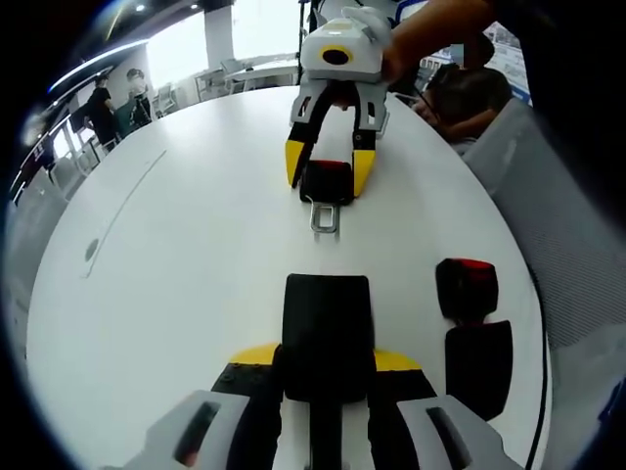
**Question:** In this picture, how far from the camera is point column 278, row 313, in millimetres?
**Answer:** It's about 140 mm away.

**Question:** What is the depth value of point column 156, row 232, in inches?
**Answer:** Estimated at 7.0 in.

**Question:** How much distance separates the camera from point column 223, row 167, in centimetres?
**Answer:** 23.8 cm, roughly.

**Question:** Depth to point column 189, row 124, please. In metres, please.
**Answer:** Estimated at 0.366 m.

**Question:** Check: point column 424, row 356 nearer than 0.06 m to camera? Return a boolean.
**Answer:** False

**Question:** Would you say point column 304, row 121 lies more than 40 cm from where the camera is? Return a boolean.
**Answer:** False

